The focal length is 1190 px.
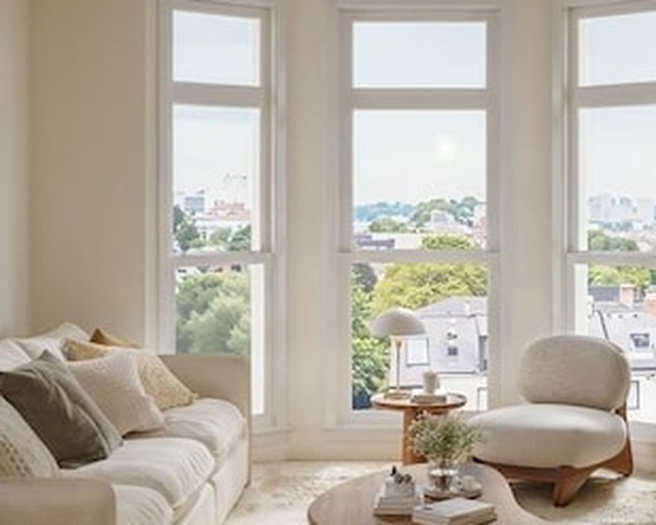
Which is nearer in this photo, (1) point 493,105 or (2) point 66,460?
(2) point 66,460

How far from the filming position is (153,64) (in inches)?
243

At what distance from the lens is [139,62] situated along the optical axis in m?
6.11

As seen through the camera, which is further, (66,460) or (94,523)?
(66,460)

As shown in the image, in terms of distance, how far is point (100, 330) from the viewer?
6026 mm

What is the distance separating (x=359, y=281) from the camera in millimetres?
6673

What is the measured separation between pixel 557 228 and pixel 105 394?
2.73m

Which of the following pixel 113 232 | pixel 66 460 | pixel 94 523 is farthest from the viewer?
pixel 113 232

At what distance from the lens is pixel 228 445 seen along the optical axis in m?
5.29

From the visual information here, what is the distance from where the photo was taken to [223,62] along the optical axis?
6438 mm

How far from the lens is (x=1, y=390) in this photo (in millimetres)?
4371

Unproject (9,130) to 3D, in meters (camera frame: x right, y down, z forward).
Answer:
(-1.54, -0.64, 5.90)

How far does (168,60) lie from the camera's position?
6227mm

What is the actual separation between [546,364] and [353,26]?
215 cm

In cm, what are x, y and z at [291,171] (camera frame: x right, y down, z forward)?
(-20, -51, 661)

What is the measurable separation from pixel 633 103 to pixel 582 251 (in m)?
0.85

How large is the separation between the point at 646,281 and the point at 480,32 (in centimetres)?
165

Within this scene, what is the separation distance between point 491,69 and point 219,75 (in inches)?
58.9

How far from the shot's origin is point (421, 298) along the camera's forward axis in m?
6.64

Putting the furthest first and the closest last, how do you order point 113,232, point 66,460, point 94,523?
point 113,232
point 66,460
point 94,523

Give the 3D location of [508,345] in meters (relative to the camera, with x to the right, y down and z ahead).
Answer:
(1.00, 0.46, 6.56)

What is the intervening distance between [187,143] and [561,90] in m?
2.04
